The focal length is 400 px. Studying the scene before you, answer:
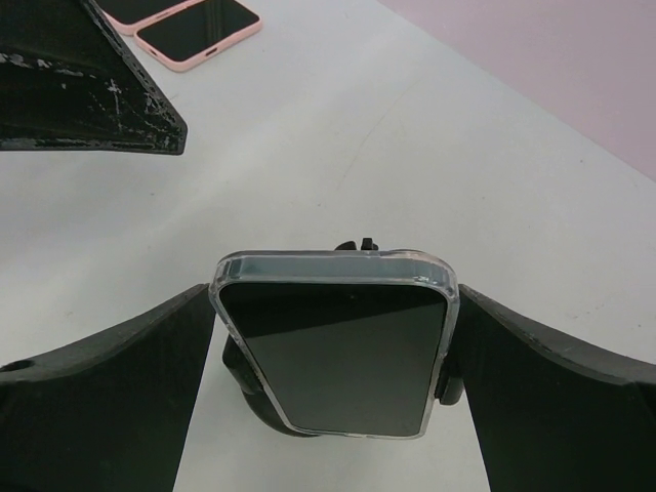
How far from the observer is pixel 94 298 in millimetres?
317

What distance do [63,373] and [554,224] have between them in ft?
1.72

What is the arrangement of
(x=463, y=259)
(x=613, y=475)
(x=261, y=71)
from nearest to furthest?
(x=613, y=475) < (x=463, y=259) < (x=261, y=71)

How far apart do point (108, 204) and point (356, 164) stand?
0.831ft

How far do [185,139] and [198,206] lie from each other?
23.3 cm

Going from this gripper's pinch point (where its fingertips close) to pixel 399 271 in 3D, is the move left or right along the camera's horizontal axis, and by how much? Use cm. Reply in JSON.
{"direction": "right", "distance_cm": 2.0}

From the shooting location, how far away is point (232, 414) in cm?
30.2

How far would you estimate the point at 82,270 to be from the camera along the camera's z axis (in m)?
0.33

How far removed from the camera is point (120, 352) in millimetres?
86

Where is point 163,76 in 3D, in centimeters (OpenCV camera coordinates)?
(-18.9, -19.3, 44.4)

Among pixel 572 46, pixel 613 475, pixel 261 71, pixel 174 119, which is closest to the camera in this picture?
pixel 613 475

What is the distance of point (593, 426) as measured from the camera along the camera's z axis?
6.6 cm

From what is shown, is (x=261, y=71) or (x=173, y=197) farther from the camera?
(x=261, y=71)

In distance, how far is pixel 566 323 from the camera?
1.375 feet

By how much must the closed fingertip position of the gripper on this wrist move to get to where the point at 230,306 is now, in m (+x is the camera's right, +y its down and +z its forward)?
(-0.031, 0.002, -0.022)

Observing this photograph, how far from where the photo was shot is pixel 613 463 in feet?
0.21

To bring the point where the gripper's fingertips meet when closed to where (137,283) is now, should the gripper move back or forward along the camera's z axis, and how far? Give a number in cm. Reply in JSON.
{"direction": "forward", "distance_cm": 18.1}

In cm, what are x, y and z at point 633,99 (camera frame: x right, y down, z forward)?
(39.7, -19.7, 52.2)

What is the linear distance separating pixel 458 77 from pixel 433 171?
0.668ft

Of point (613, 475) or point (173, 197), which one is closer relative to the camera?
point (613, 475)

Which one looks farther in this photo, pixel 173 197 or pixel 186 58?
pixel 186 58

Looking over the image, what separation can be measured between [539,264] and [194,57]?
0.46m

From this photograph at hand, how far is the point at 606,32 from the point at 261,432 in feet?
1.96

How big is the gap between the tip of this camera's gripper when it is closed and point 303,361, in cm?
2.8

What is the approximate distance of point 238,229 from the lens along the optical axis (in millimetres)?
377

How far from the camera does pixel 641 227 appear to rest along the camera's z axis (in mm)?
524

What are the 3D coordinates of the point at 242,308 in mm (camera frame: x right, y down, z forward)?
(-29, 19, 127)
